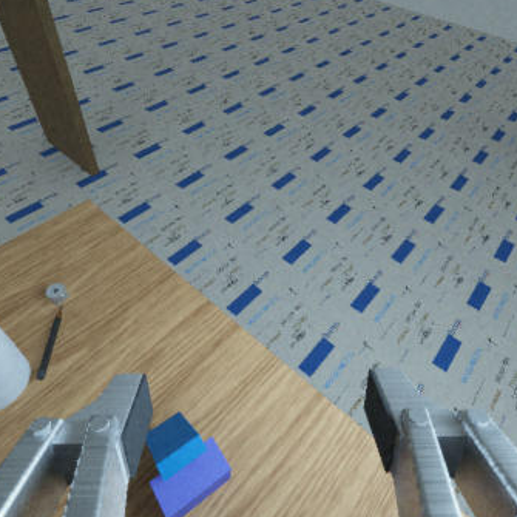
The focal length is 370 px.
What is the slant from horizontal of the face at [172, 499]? 0°.
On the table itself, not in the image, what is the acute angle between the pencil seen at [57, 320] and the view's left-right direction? 85°.
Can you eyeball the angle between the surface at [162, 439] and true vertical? 38°.
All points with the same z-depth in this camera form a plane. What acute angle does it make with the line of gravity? 50°.
